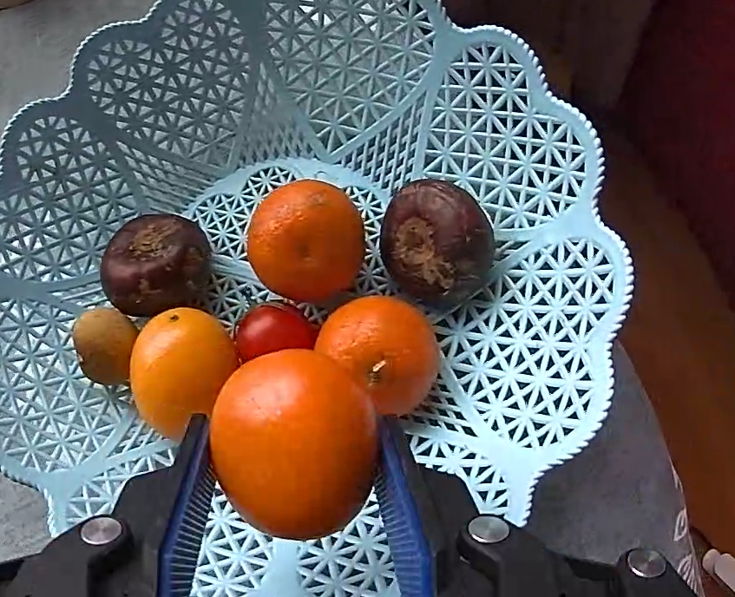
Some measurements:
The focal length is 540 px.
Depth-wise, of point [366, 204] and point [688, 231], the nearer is point [366, 204].
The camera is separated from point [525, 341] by 166 millimetres.
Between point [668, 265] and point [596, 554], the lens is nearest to point [596, 554].
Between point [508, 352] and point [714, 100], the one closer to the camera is point [508, 352].
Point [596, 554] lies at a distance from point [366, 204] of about 157 millimetres.
